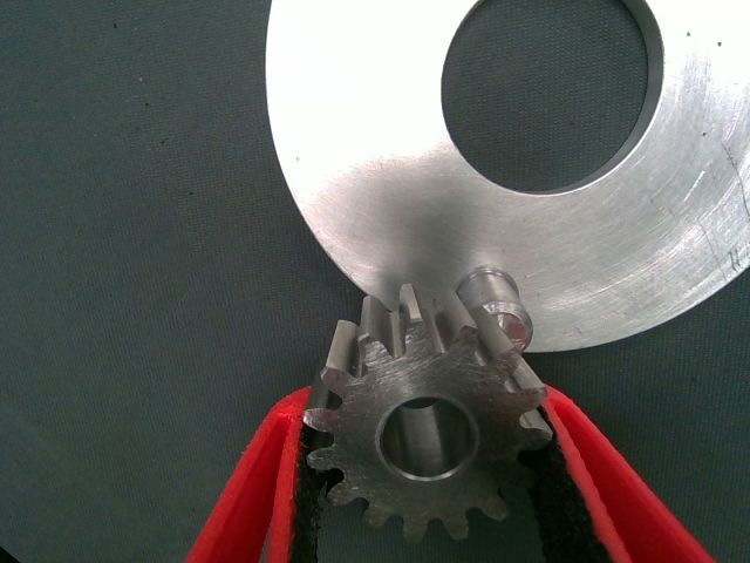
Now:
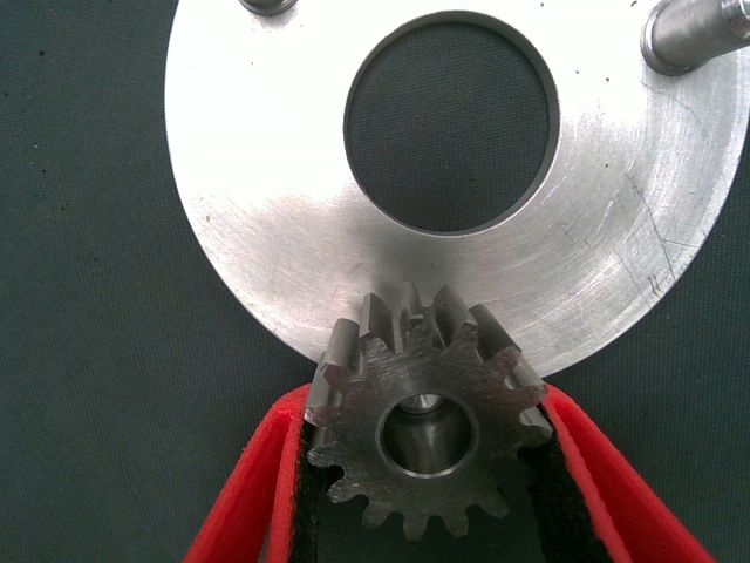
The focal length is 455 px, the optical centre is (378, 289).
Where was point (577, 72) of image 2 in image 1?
[688, 34]
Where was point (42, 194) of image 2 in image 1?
[144, 126]
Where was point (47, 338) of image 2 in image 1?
[137, 264]
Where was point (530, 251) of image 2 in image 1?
[612, 216]
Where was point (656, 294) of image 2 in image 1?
[735, 270]
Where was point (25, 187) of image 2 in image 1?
[128, 118]
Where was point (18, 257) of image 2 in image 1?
[117, 185]
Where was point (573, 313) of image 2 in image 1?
[647, 282]
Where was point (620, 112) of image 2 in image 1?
[729, 77]
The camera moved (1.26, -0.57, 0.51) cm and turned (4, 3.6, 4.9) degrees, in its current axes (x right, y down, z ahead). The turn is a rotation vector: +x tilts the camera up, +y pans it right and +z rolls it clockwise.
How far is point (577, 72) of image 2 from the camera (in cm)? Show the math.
In image 1: (688, 34)
Lens distortion: small
With the camera's turn undone = (688, 34) rotated by (-4, -3.6, -4.9) degrees = (618, 60)
Disparity in x = 618 - 577 = 41 px
Pixels from centre = 618 - 378 = 240 px
Depth = (focal length * move right - pixels from centre * move ahead) / disparity = (455 * 1.26 - 240 * 0.51) / 41 = (573.3 - 122.4) / 41 = 450.9 / 41 = 11.0 cm
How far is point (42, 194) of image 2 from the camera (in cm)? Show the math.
In image 1: (144, 126)
Lens distortion: small
With the camera's turn undone = (144, 126) rotated by (-4, -3.6, -4.9) degrees = (100, 178)
Disparity in x = 100 - 42 = 58 px
Pixels from centre = 100 - 378 = -278 px
Depth = (focal length * move right - pixels from centre * move ahead) / disparity = (455 * 1.26 - (-278) * 0.51) / 58 = (573.3 - (-141.78)) / 58 = 715.08 / 58 = 12.3 cm
